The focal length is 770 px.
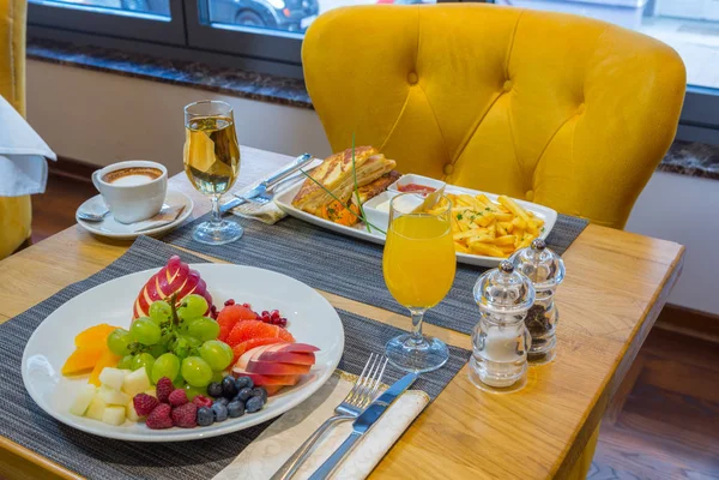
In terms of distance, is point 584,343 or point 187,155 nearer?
point 584,343

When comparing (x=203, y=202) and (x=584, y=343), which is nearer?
(x=584, y=343)

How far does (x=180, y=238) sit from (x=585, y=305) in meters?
0.62

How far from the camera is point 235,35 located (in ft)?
9.23

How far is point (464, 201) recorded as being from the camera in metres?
1.25

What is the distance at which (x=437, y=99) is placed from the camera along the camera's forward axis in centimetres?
160

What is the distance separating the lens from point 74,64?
298 centimetres

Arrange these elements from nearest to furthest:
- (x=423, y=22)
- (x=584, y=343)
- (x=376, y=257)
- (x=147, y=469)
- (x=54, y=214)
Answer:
(x=147, y=469) < (x=584, y=343) < (x=376, y=257) < (x=423, y=22) < (x=54, y=214)

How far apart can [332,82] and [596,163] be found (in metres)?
0.57

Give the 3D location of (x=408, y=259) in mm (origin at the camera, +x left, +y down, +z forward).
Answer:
(-56, 23, 897)

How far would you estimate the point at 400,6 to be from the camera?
5.16 ft

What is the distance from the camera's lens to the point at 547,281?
92cm

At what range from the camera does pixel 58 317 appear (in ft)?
3.14

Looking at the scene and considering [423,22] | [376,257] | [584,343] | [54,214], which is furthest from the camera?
[54,214]

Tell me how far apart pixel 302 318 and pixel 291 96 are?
172 centimetres

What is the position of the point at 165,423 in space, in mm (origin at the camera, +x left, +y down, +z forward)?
(195, 184, 778)

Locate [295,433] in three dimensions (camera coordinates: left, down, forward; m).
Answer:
(0.07, 0.20, 0.80)

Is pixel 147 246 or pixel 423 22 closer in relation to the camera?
pixel 147 246

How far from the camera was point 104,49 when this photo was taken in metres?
3.11

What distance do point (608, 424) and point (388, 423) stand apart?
4.34 feet

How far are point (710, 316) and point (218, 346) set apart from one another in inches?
69.8

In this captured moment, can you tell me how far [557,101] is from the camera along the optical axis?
1484mm

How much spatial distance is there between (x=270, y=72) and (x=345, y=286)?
1.88 metres
